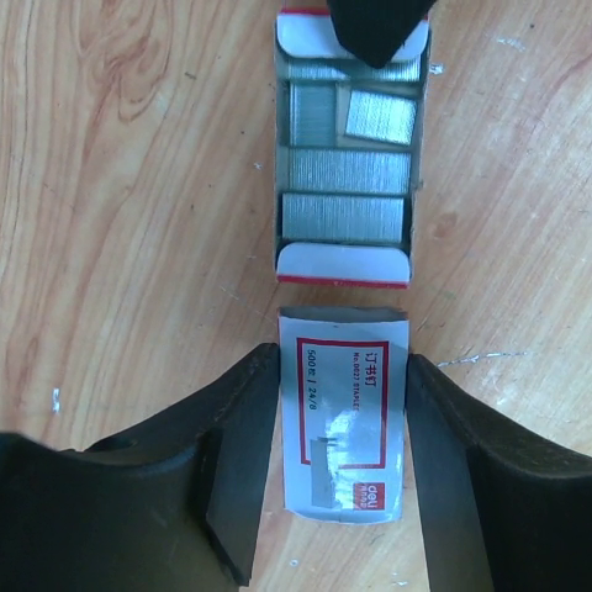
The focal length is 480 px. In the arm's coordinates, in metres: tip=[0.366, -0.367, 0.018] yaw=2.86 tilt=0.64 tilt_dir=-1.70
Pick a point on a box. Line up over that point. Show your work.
Box: pixel (342, 354)
Spot straight below the gripper: (340, 360)
Offset right in the picture ≈ 0.001 m
Offset up in the picture ≈ 0.006 m
Picture right, in the arm's axes = (cos(yaw), sin(yaw)) = (cos(2.86), sin(2.86)) = (-0.961, 0.278)
Picture up, in the arm's axes = (-sin(yaw), cos(yaw)) = (-0.278, -0.961)
Move = offset right × picture right + offset up × picture up = 0.001 × (-0.961, 0.278) + 0.006 × (-0.278, -0.961) = (-0.003, -0.005) m
Goal = tip + move = (0.366, -0.367) + (-0.003, -0.005) = (0.363, -0.372) m
Length of the move = √((-0.003)² + (-0.005)²) = 0.006 m
Lined up before moving (within 0.02 m)? 0.006 < 0.02, so yes
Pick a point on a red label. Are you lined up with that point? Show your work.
Red label: pixel (369, 493)
Spot straight below the gripper: (340, 360)
Offset right in the picture ≈ 0.011 m
Offset up in the picture ≈ -0.041 m
Picture right, in the arm's axes = (cos(yaw), sin(yaw)) = (cos(2.86), sin(2.86)) = (-0.961, 0.278)
Picture up, in the arm's axes = (-sin(yaw), cos(yaw)) = (-0.278, -0.961)
Move = offset right × picture right + offset up × picture up = 0.011 × (-0.961, 0.278) + (-0.041) × (-0.278, -0.961) = (0.001, 0.042) m
Goal = tip + move = (0.366, -0.367) + (0.001, 0.042) = (0.367, -0.325) m
Length of the move = √(0.001² + 0.042²) = 0.042 m
Lined up (within 0.02 m)? 0.042 ≥ 0.02, so no
